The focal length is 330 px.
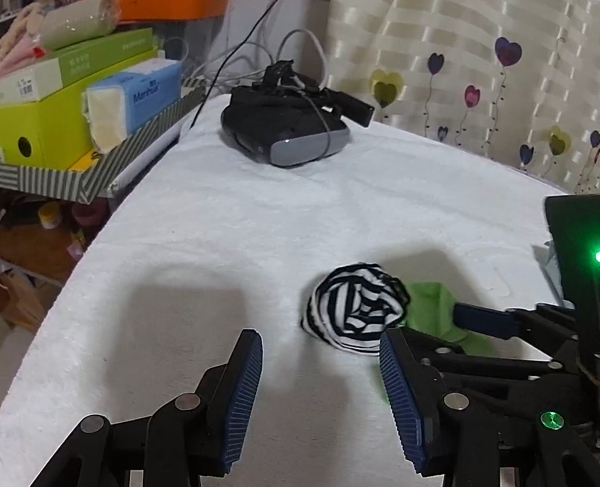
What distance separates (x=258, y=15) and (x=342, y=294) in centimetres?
65.7

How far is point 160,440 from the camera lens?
2.41 inches

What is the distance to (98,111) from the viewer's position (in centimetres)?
30.5

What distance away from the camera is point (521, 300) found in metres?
0.258

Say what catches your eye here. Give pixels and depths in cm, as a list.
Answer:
- heart-patterned curtain [535, 49]: 46.7 cm
- green cloth [427, 307]: 21.7 cm
- striped roll [352, 307]: 20.1 cm

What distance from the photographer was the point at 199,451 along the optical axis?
64 millimetres

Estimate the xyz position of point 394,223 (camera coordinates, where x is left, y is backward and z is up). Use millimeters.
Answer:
(-90, -308, 19)

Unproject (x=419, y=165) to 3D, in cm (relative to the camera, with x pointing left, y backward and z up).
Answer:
(-15.7, -41.2, 10.4)

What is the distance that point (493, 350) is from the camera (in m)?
0.213

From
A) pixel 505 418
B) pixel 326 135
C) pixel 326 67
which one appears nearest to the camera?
pixel 505 418

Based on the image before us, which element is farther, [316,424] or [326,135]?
[326,135]

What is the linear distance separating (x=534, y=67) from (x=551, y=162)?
0.273m

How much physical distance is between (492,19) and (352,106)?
0.448 m

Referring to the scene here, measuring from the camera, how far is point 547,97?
1.703 feet

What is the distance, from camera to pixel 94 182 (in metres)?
0.279

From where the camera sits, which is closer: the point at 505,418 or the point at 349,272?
the point at 505,418

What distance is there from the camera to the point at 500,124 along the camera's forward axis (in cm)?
62.2

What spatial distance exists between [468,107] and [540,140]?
208 mm
